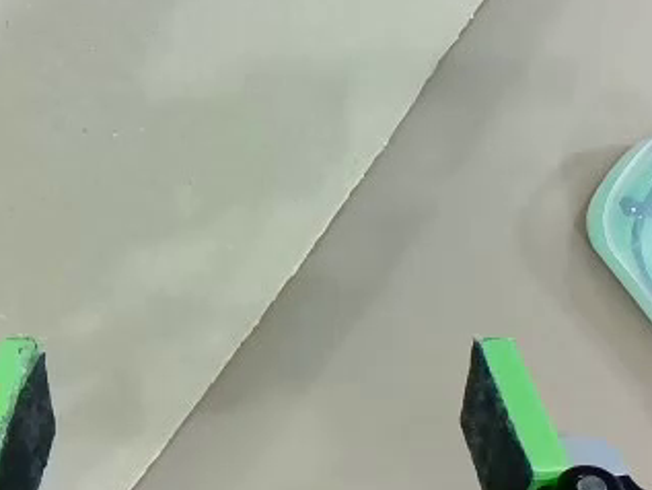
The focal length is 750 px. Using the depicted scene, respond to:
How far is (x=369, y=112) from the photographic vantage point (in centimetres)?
22.2

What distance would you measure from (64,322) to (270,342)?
8.6 cm

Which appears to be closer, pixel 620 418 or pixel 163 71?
pixel 163 71

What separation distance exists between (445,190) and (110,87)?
13.9cm

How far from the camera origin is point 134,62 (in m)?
0.162

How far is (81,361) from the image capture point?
0.183 m

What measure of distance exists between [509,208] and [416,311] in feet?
0.171

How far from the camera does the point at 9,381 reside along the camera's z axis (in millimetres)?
118

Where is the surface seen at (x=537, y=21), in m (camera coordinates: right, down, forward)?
(0.084, -0.086, 0.274)

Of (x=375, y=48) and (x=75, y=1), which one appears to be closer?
(x=75, y=1)

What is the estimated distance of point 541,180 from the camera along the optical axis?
274 millimetres

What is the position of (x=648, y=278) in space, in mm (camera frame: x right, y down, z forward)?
(124, 15, 267)

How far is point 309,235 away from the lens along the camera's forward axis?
0.223 metres

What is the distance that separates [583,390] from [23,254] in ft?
0.706

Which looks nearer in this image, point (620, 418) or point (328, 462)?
point (328, 462)

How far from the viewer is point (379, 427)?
257 millimetres

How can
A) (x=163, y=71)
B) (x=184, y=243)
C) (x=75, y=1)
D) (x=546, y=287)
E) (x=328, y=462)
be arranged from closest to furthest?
1. (x=75, y=1)
2. (x=163, y=71)
3. (x=184, y=243)
4. (x=328, y=462)
5. (x=546, y=287)

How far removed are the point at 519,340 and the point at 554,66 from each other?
0.350 feet

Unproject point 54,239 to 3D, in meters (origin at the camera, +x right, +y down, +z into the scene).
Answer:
(-0.063, 0.000, 0.165)

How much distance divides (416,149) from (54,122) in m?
0.141

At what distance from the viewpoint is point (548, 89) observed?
275 mm

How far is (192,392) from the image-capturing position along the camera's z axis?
0.702ft

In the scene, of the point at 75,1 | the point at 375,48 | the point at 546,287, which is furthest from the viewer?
the point at 546,287
